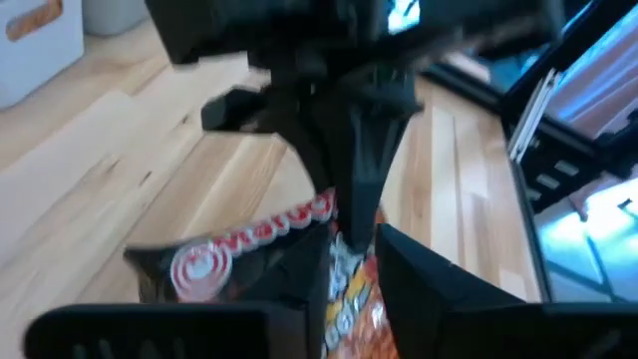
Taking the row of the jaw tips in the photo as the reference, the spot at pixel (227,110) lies above it.
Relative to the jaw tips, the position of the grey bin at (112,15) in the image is higher.
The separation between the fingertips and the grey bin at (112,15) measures 369 millimeters.
